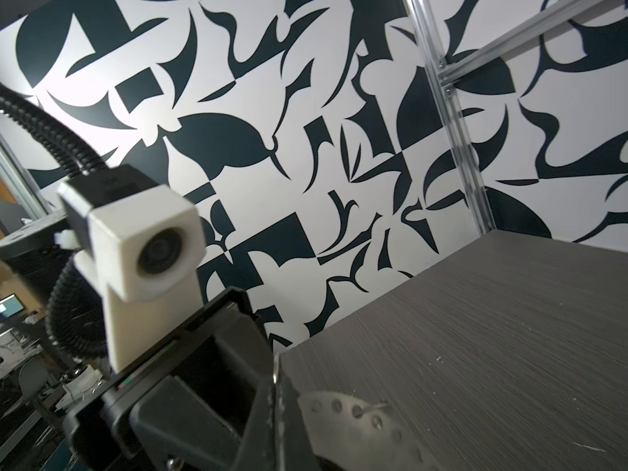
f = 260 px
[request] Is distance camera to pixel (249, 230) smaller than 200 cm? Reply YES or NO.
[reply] YES
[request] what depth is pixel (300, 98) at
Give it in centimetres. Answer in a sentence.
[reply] The camera is separated from pixel (300, 98) by 67.8 cm.
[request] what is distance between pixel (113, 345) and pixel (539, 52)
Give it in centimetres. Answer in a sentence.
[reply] distance from pixel (113, 345) to pixel (539, 52) is roughly 76.3 cm
